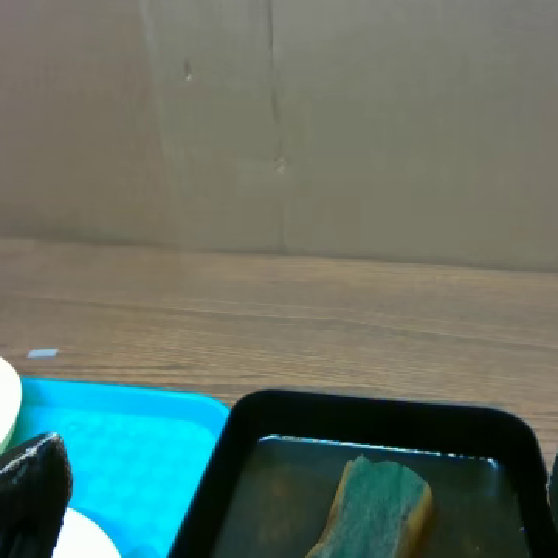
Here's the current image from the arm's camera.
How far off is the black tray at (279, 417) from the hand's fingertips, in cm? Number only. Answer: 25.4
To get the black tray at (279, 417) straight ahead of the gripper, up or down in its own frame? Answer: down
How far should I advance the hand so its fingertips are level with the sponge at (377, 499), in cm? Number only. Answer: 11.9
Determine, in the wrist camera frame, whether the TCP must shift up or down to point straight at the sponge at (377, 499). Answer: down
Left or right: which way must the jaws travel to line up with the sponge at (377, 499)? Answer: right
